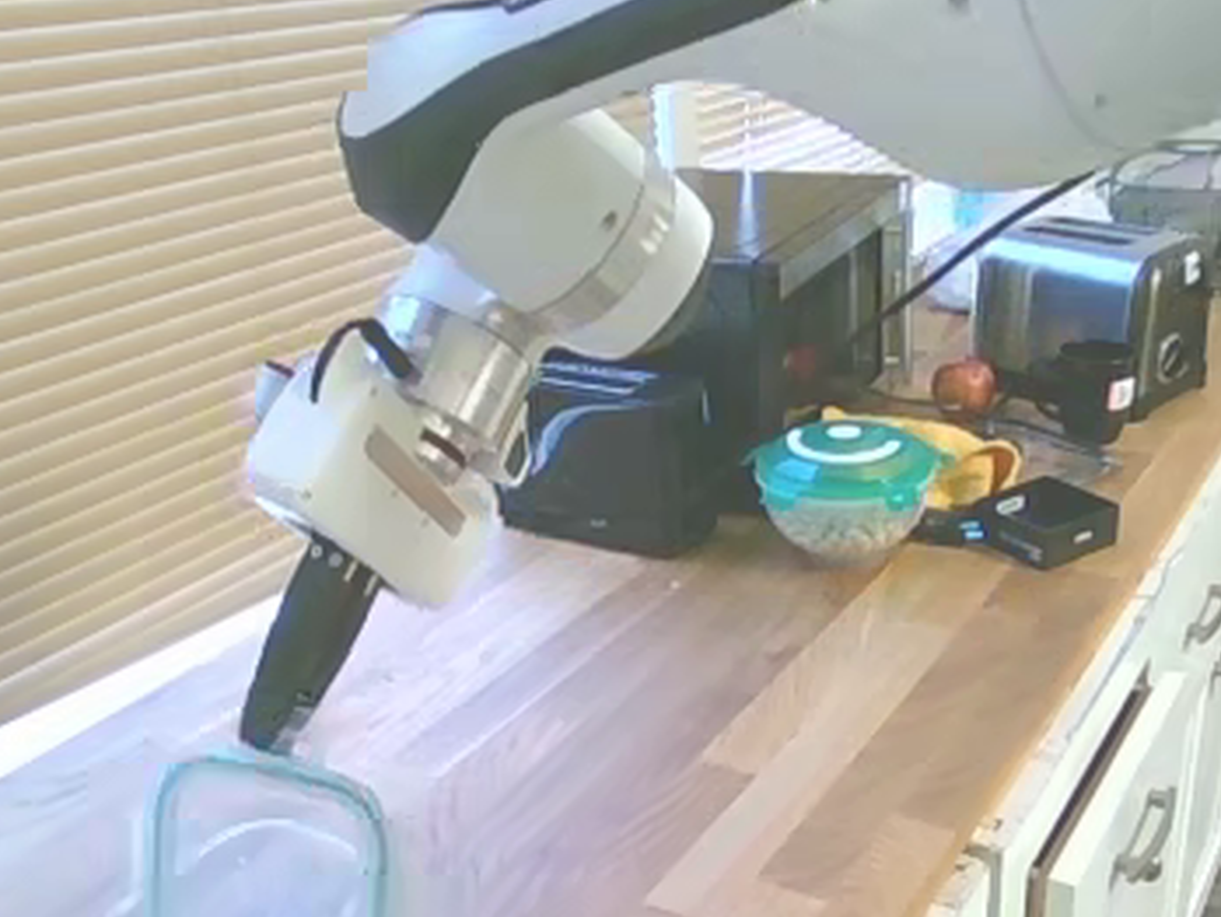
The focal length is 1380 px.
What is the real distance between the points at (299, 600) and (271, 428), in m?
0.100
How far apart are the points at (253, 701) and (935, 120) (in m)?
0.419
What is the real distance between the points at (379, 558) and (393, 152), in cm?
20.7
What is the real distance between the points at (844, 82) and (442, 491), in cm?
33.4
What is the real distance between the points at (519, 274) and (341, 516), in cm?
13.8
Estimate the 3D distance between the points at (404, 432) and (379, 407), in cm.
3.1
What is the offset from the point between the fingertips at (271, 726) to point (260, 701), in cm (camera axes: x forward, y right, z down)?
-0.6, -0.3, -1.3
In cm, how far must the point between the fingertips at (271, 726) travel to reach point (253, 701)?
1.5
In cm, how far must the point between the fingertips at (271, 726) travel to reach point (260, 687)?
2.0
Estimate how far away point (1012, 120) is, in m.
0.467
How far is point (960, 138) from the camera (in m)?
0.481
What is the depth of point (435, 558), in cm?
74.3
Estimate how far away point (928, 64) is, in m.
0.466
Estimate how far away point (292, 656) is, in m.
0.672
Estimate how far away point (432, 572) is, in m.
0.745
